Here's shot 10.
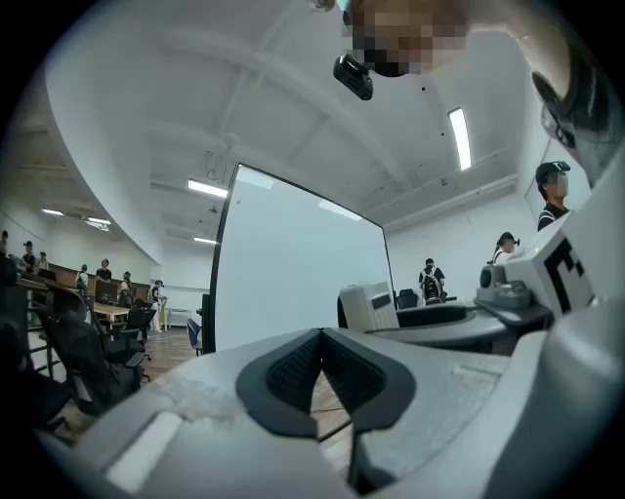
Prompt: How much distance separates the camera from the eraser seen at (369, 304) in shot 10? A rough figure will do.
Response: 5 inches

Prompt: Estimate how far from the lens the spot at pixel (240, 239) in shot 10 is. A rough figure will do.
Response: 21 inches

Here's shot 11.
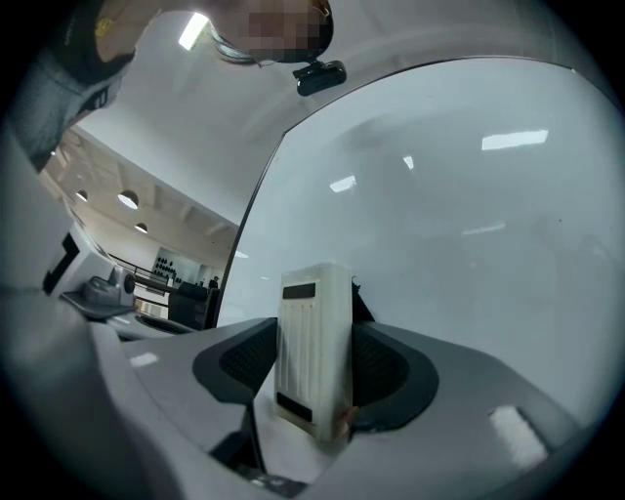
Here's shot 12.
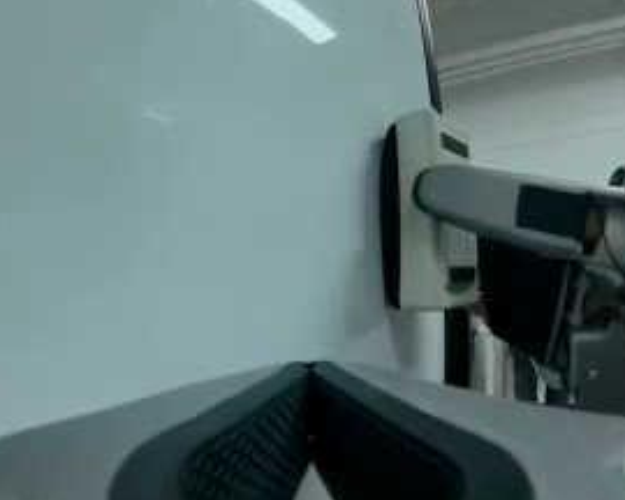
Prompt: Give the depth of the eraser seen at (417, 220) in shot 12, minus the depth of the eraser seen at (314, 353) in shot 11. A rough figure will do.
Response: 4 inches

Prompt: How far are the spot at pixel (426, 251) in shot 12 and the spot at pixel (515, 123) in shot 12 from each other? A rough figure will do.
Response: 122 inches

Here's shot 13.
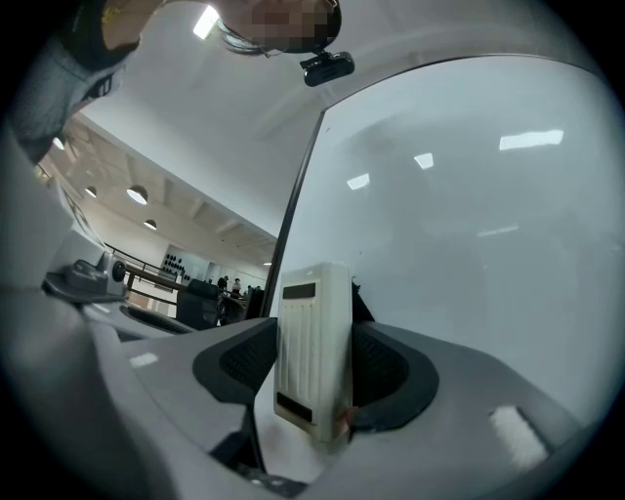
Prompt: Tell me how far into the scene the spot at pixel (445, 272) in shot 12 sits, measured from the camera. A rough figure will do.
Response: 7 inches

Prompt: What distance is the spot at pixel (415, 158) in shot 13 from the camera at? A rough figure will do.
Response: 5 inches

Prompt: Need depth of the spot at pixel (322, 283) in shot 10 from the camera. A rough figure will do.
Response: 30 inches

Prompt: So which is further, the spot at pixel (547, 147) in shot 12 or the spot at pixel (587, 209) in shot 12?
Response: the spot at pixel (547, 147) in shot 12

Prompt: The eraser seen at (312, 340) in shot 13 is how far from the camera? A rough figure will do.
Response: 3 inches

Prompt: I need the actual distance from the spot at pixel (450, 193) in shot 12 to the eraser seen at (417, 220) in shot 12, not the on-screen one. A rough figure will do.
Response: 1 inch

